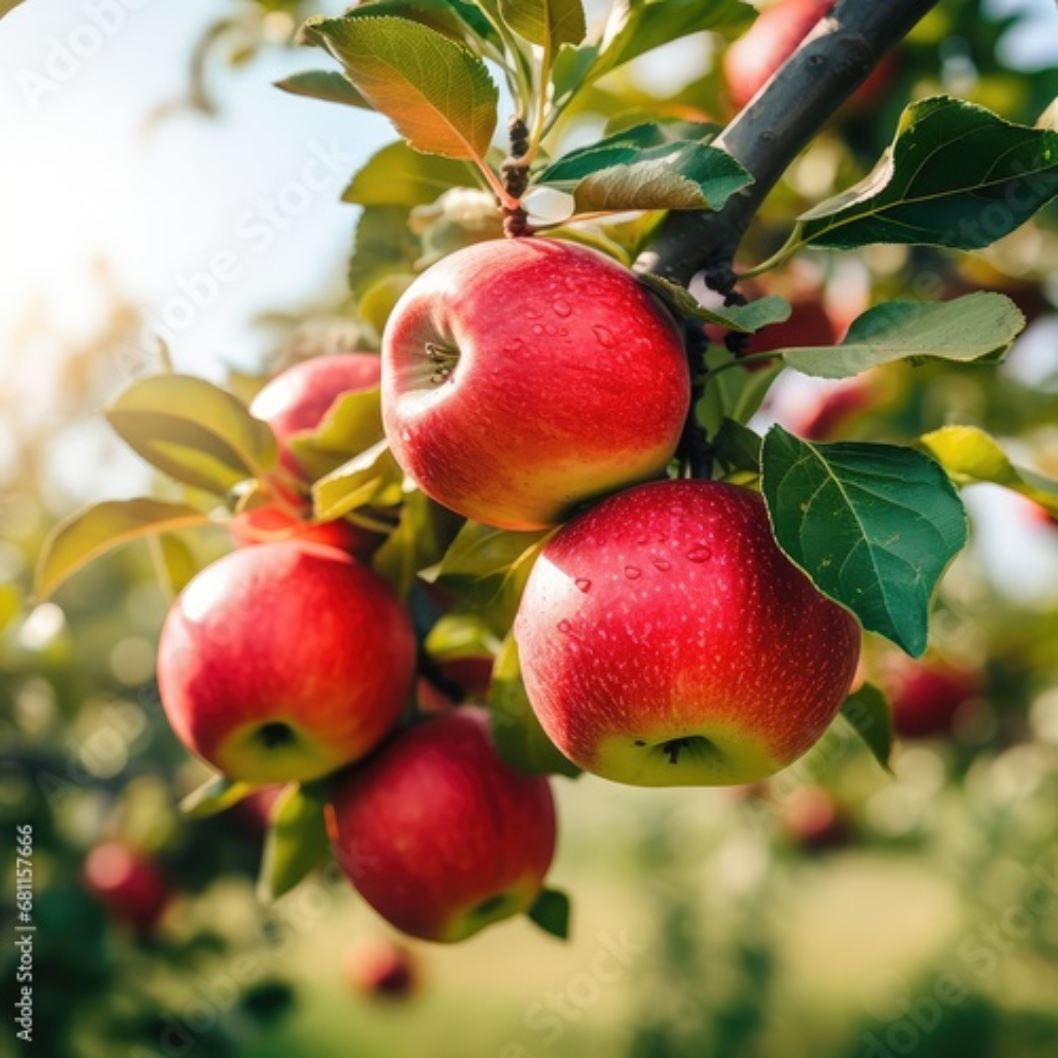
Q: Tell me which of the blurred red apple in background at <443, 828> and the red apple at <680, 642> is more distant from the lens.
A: blurred red apple in background
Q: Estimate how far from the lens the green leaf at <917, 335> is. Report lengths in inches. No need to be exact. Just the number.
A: 17
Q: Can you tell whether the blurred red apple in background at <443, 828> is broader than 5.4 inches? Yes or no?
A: no
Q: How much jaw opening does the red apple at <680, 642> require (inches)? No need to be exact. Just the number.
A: 3
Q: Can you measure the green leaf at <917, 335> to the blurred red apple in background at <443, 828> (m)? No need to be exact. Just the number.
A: 0.21
